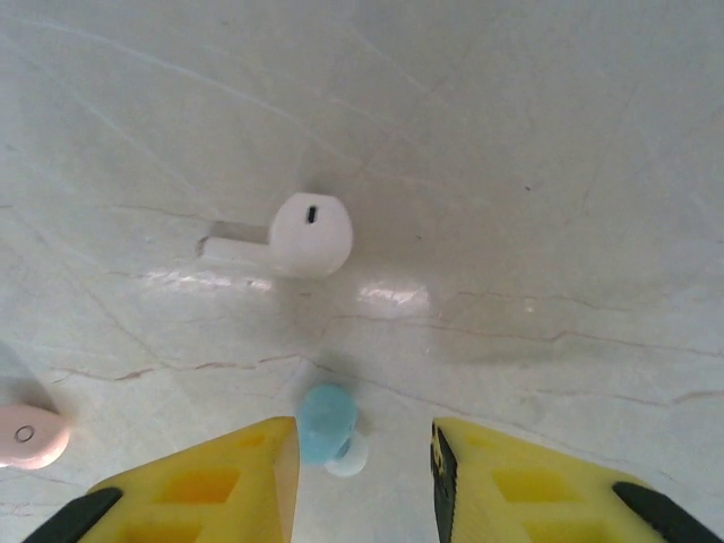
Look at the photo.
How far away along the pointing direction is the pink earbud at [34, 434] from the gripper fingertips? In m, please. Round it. 0.02m
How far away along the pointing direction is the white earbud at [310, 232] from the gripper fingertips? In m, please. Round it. 0.01m
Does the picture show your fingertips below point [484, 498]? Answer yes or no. no
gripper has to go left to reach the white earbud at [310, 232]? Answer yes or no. yes
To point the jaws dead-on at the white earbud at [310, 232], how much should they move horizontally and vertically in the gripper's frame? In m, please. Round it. left by 0.01m and up by 0.04m
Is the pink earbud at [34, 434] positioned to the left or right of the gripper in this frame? left
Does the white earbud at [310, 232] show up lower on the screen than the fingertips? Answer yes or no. no
